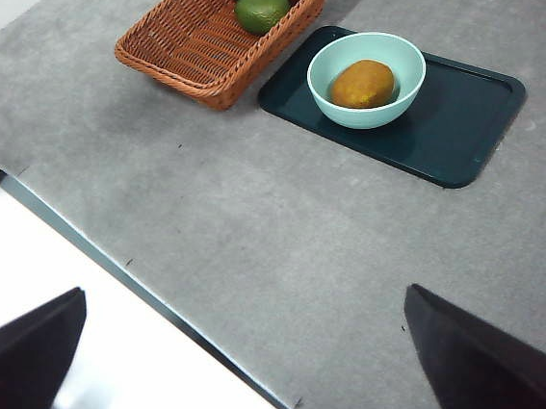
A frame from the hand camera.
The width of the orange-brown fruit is 64 mm.
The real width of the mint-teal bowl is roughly 116 mm.
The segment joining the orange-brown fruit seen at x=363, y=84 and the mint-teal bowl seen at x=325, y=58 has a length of 61 mm.
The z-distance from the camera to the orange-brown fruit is 457 mm.
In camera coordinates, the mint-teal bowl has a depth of 491 mm.
